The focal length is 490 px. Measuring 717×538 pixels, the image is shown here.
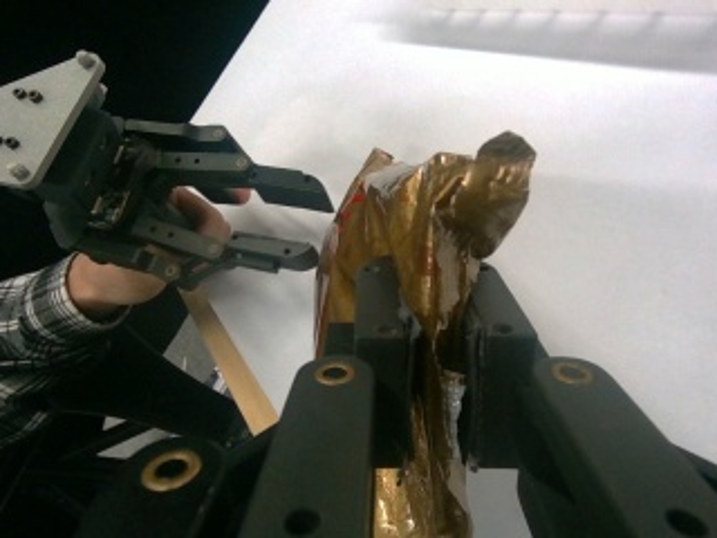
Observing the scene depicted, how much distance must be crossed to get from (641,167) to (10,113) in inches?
9.92

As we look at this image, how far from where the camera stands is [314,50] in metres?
0.384

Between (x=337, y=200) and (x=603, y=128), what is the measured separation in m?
0.150

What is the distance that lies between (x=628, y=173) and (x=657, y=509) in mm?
158

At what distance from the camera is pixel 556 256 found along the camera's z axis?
18.3 centimetres

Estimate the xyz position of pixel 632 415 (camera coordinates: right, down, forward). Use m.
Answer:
(0.035, 0.019, 0.061)

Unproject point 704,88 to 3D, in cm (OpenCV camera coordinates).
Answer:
(12.3, -6.4, 16.7)

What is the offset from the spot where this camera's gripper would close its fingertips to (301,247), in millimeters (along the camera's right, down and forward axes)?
(-40, -16, 113)

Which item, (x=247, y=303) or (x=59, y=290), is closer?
(x=247, y=303)

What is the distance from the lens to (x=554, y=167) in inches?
7.78

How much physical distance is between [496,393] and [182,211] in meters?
0.239

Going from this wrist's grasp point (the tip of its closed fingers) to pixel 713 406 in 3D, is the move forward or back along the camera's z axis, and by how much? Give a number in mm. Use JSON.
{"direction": "forward", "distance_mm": 22}

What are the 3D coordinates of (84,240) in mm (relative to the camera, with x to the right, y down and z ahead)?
(-134, -14, 244)

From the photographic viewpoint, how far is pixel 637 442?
0.056 metres

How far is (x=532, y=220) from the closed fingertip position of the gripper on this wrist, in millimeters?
105

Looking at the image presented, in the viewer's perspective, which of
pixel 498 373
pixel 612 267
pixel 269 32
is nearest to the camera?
pixel 498 373

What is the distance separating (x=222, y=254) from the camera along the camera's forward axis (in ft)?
0.759

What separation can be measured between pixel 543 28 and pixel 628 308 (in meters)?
0.147

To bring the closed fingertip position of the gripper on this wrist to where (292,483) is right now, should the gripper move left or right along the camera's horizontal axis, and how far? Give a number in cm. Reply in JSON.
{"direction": "left", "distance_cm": 2.1}

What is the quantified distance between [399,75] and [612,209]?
16.7 cm

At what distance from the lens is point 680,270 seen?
152mm

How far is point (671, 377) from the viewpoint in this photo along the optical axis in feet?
0.470

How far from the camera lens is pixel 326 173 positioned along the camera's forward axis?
30.8cm

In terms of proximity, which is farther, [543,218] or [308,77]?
[308,77]

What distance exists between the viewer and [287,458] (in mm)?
56

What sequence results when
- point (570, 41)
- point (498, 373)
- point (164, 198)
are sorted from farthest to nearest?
point (164, 198) → point (570, 41) → point (498, 373)

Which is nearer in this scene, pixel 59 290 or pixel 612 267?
pixel 612 267
